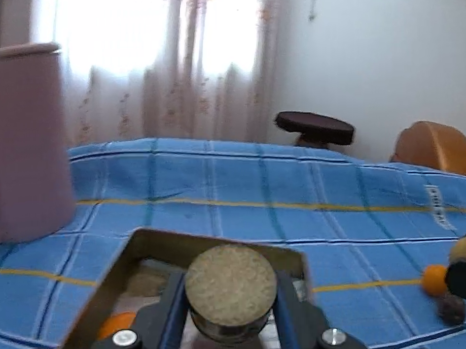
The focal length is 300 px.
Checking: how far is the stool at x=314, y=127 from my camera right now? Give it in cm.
approximately 201 cm
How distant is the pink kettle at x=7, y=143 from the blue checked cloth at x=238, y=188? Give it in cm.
approximately 30 cm
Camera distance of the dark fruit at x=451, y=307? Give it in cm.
approximately 22 cm
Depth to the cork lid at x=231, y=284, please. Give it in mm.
approximately 108 mm
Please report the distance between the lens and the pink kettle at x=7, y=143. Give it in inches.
approximately 9 in
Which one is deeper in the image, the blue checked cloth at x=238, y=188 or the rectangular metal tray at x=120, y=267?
the blue checked cloth
